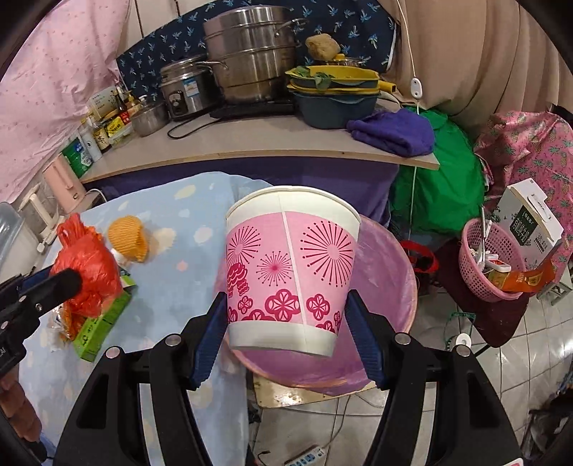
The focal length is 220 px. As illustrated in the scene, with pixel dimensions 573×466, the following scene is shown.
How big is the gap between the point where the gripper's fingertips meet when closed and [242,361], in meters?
0.12

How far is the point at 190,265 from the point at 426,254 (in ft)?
2.21

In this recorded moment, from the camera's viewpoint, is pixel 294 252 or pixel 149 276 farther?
pixel 149 276

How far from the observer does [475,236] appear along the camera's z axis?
19.79 inches

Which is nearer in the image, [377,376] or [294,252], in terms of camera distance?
[377,376]

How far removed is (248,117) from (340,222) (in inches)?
24.86

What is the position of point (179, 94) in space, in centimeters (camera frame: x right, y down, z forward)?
(-40.6, -54.9, 62.3)

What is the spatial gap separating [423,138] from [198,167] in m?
0.54

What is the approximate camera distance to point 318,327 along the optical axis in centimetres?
8.6

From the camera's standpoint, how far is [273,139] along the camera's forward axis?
0.48m

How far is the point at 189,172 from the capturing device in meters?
0.53

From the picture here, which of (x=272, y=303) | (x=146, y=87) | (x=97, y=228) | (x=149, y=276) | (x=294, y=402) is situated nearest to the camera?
(x=272, y=303)

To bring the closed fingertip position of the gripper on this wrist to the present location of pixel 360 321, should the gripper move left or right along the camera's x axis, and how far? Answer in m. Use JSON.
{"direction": "right", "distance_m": 0.031}

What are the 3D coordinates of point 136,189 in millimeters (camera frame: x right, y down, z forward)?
(-549, -188, 655)

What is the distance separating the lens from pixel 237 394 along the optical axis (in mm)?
248

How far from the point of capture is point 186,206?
0.40m

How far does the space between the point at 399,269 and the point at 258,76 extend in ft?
1.97

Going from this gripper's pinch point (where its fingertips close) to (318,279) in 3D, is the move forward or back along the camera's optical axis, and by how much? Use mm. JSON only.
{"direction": "back", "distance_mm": 33}

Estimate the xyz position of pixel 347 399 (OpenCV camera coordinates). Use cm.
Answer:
(24.3, 64.7, 71.6)

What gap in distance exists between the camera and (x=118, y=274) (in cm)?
11.6

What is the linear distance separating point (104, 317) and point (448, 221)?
798mm

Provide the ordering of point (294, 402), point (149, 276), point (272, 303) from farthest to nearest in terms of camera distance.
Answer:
1. point (294, 402)
2. point (149, 276)
3. point (272, 303)

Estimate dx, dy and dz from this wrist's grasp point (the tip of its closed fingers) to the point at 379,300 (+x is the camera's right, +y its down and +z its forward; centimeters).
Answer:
(13.3, 5.1, 17.2)

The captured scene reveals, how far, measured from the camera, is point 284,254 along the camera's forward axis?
0.10 metres

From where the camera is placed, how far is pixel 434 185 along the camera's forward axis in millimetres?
490

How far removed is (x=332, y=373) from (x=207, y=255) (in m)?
0.25

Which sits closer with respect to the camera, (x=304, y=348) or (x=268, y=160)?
(x=304, y=348)
